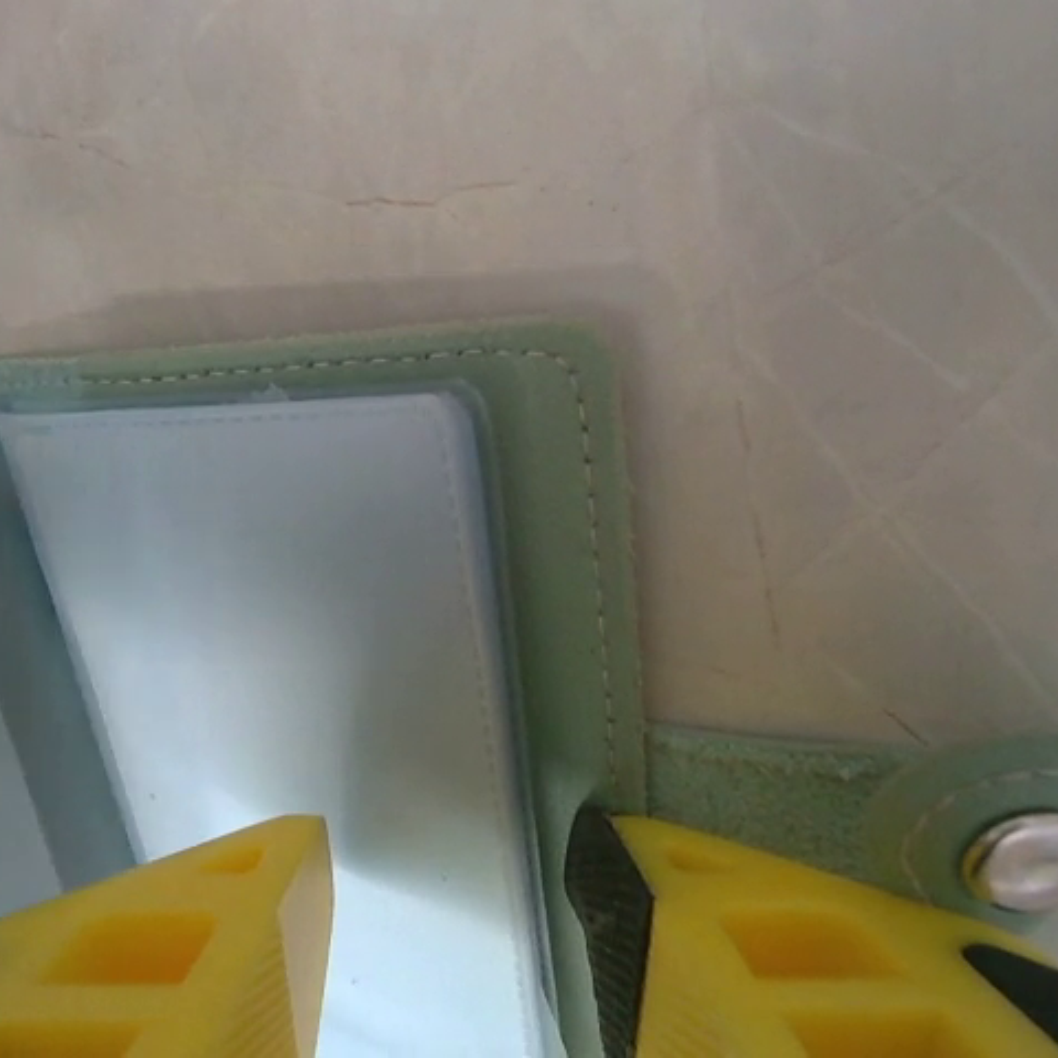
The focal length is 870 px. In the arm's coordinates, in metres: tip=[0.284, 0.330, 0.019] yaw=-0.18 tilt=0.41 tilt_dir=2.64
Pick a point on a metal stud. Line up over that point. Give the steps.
Metal stud: pixel (1023, 862)
Where the gripper would land: (464, 858)
Offset right in the image ≈ 0.051 m
Offset up in the image ≈ 0.009 m
Image right, in the arm's axes = (cos(yaw), sin(yaw)) = (cos(-0.18), sin(-0.18)) = (0.984, -0.179)
Image up, in the arm's axes = (-sin(yaw), cos(yaw)) = (0.179, 0.984)
Move = offset right × image right + offset up × image up = 0.051 × (0.984, -0.179) + 0.009 × (0.179, 0.984) = (0.052, 0.000) m
Target = tip + move = (0.284, 0.330) + (0.052, 0.000) = (0.336, 0.330) m
Length of the move = √(0.052² + 0.000²) = 0.052 m
Already lined up (within 0.02 m)? 0.052 ≥ 0.02, so no
